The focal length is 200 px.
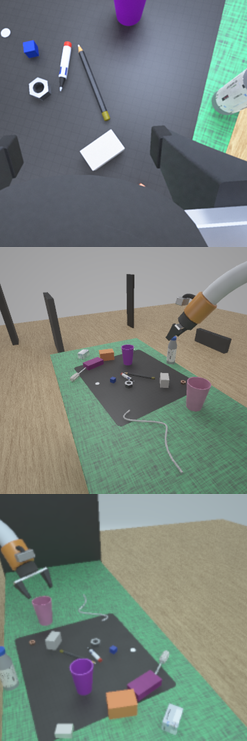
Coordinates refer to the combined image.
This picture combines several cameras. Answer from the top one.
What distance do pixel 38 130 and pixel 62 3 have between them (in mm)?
250

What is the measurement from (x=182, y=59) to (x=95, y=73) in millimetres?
151

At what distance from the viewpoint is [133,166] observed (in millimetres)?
325

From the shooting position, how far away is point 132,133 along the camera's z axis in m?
0.336

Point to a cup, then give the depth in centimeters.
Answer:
(130, 3), 31.8 centimeters

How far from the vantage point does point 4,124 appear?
0.334 m

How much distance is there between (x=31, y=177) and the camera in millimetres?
317

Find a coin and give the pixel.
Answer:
(5, 32)

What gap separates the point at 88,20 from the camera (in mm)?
377

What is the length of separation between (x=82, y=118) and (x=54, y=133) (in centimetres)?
5.5

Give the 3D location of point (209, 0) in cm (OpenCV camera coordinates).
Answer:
(15.2, -21.9, 38.7)

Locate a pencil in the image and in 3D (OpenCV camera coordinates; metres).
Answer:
(93, 84), at (-0.051, -0.065, 0.341)

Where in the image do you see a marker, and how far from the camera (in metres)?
(64, 63), 0.345 metres

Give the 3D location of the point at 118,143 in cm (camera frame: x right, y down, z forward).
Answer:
(-0.8, 3.0, 29.1)

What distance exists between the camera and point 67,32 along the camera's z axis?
37.2 centimetres

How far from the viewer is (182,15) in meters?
0.380

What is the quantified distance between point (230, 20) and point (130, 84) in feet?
0.683

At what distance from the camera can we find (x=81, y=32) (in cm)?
37.2

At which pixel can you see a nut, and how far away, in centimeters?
[37, 85], 34.2 centimeters

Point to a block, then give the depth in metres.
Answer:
(102, 150), 0.289 metres
